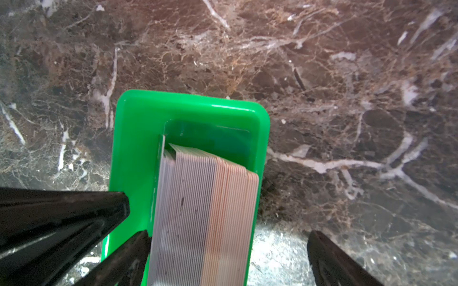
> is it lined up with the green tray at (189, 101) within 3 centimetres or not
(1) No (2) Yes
1
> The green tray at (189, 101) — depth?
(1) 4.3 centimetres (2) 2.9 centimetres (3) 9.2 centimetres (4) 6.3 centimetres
3
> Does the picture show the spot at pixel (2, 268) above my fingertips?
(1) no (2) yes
1
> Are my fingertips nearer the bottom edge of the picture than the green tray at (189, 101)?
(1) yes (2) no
1
